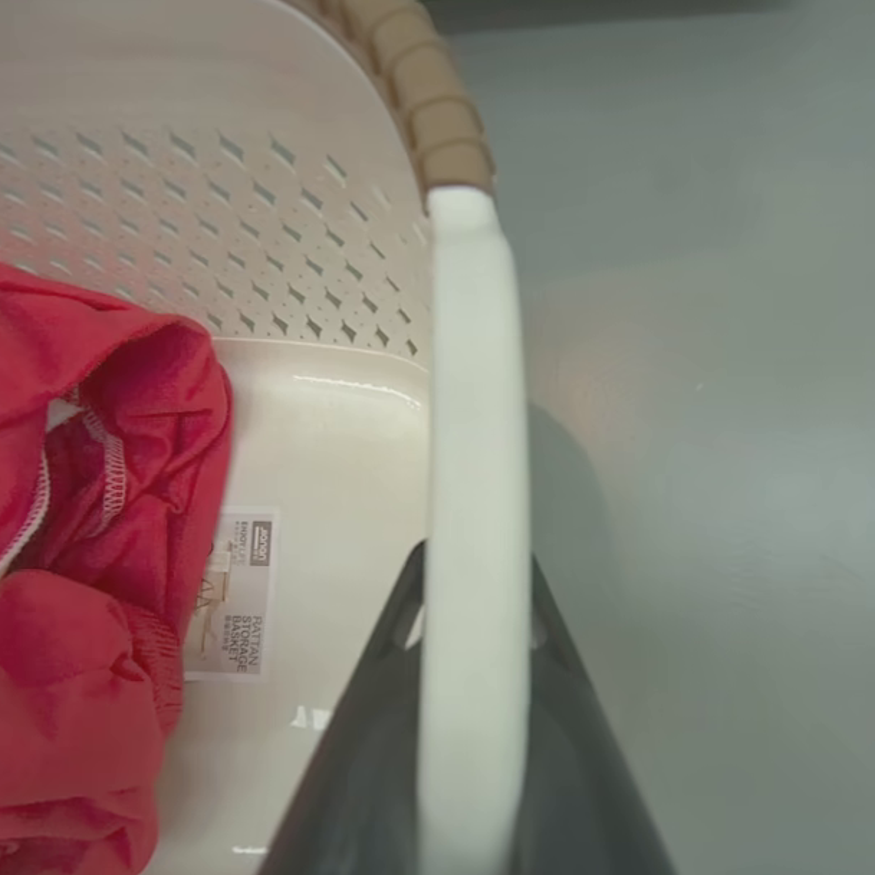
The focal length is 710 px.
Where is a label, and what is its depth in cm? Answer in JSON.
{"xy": [230, 624], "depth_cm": 21.5}
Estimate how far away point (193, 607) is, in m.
0.214
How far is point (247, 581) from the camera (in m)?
0.219
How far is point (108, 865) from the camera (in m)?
0.186
